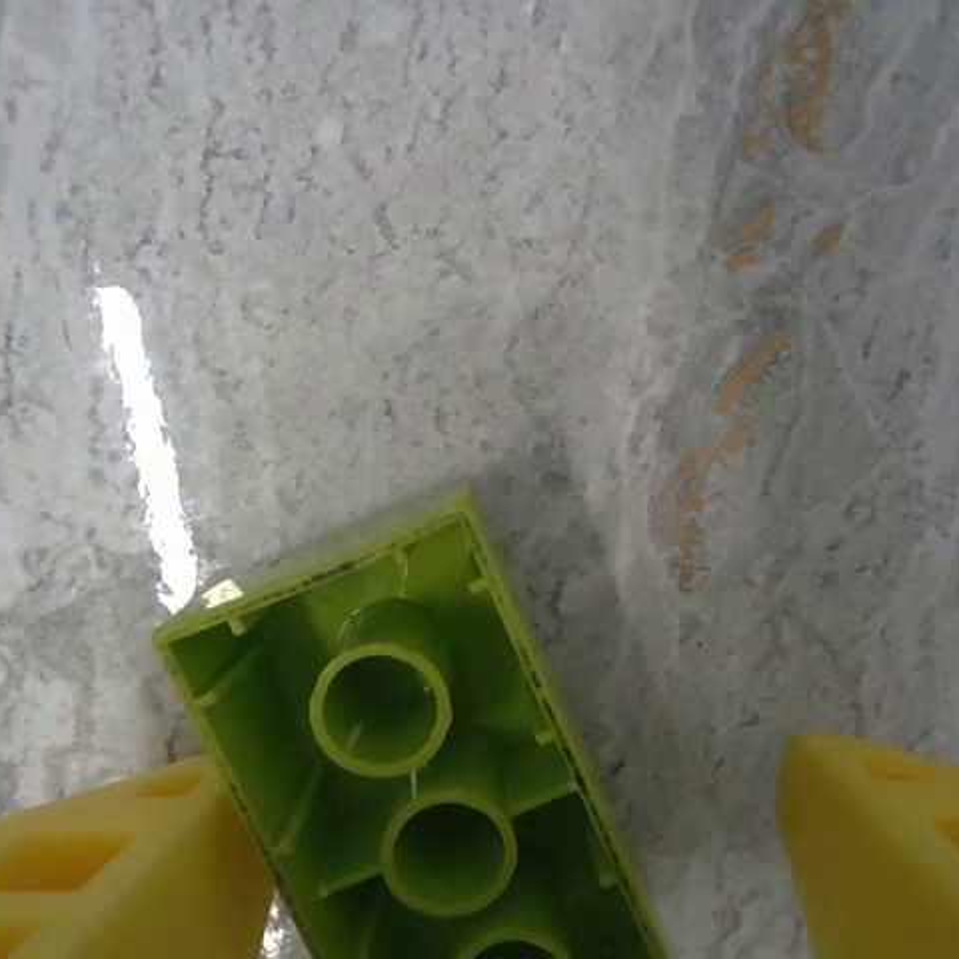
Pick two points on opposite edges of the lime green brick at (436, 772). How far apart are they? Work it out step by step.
Physical size ≈ 3.3 cm
Endpoints: (265, 851), (566, 714)
Apparent size = √((566 - 265)² + (851 - 714)²) = 331 px
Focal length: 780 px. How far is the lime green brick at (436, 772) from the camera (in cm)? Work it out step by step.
Depth = focal length × physical size / apparent size = 780 × 3.3 / 331 = 7.8 cm
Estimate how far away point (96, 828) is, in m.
0.07
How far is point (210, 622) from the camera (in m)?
0.07
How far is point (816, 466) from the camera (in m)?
0.10
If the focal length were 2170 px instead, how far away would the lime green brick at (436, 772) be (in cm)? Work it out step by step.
Depth = focal length × physical size / apparent size = 2170 × 3.3 / 331 = 21.6 cm
